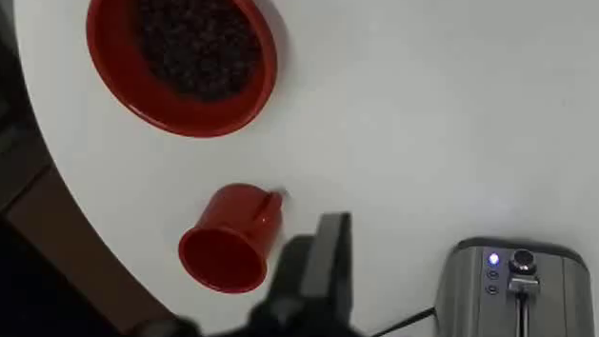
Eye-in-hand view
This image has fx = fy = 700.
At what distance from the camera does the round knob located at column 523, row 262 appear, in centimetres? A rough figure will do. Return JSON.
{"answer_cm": 66}
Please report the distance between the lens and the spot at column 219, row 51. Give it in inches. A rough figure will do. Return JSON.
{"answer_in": 26}
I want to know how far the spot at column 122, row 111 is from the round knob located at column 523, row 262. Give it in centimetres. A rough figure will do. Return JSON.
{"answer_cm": 44}
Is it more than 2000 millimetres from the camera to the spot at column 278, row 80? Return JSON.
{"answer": false}
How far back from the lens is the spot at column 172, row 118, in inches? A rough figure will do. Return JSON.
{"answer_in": 27}
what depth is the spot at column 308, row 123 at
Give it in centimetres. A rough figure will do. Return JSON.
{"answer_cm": 69}
